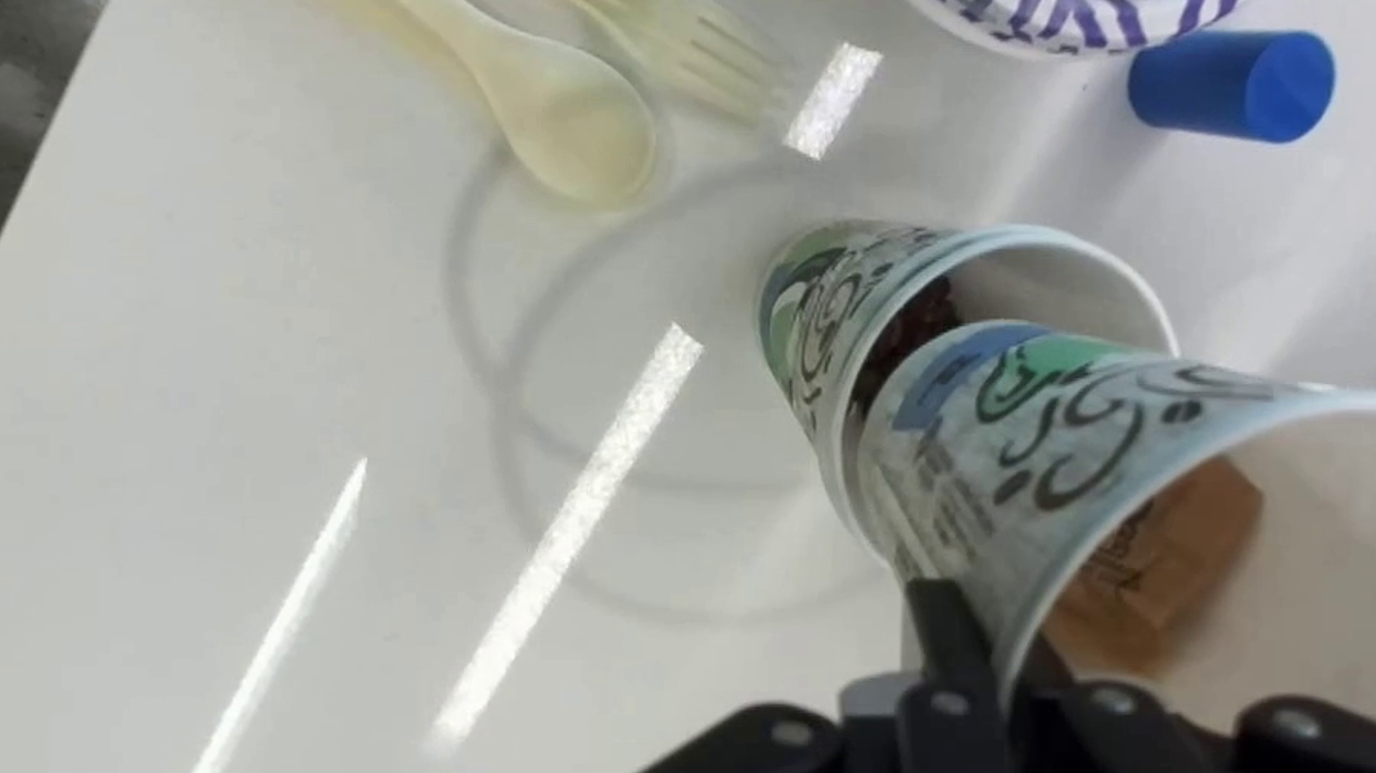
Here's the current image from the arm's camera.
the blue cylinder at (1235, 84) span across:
30 millimetres
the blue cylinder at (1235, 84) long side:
64 millimetres
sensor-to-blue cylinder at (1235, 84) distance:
313 millimetres
